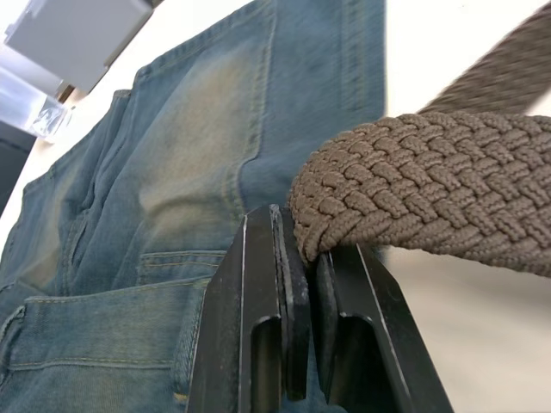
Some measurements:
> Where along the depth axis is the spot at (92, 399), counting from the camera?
7.1 inches
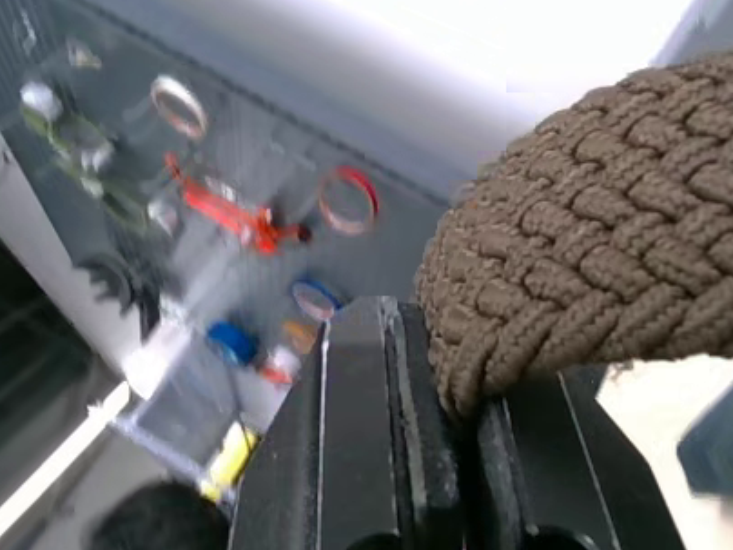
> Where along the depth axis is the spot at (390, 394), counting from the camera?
2.6 inches
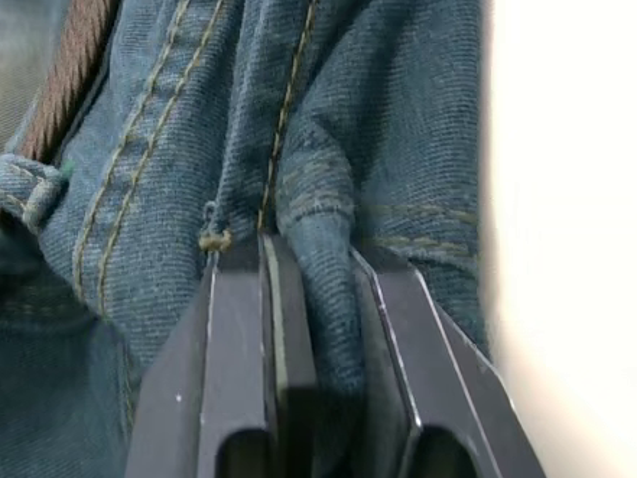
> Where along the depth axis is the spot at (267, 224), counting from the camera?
3.9 inches
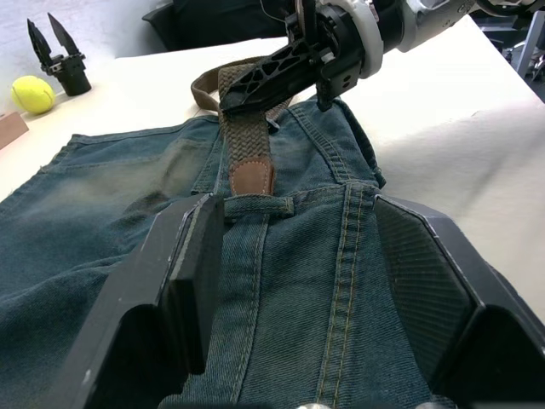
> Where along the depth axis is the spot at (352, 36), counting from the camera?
8.9 inches
